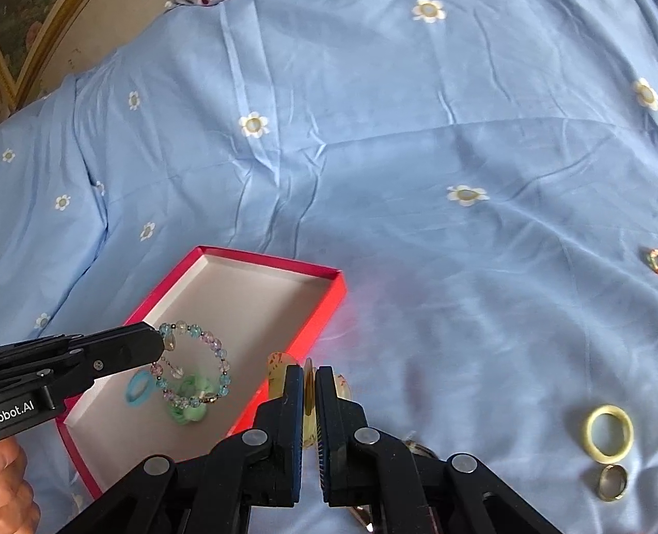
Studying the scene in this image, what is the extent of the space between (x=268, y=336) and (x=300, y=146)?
11.60 inches

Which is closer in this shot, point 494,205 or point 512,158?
point 494,205

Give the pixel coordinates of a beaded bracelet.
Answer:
(216, 351)

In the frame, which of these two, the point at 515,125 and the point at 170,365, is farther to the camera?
the point at 515,125

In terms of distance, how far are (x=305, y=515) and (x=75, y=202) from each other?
88.1cm

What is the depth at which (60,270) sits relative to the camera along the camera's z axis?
1.847 feet

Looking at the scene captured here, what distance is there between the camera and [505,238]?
9.91 inches

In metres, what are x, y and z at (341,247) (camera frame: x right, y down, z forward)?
(0.013, -0.019, 0.319)

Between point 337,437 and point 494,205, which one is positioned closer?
point 337,437

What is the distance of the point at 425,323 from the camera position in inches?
9.02

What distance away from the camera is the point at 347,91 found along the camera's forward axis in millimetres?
407

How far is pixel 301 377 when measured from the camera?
110mm

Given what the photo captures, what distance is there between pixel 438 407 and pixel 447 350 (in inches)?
1.70

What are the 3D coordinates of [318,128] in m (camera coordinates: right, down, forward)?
(-0.013, -0.203, 0.433)

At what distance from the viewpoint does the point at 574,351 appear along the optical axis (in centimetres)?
15.9

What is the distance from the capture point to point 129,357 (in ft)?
0.435

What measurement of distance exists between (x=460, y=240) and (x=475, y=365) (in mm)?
124

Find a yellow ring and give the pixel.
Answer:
(610,430)

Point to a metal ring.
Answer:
[613, 482]

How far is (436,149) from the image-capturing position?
367mm
